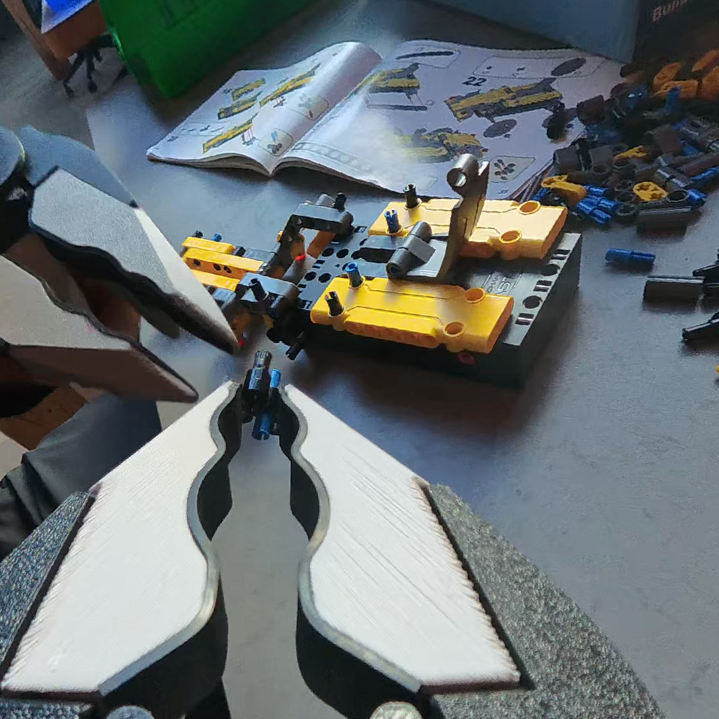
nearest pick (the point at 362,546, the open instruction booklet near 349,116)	The point at 362,546.
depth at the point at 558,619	73 millimeters.
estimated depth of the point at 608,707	62 millimeters.
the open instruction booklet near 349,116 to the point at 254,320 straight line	158 millimeters.
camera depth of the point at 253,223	347 millimeters.
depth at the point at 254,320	281 millimeters.
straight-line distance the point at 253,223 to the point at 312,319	157 millimeters.
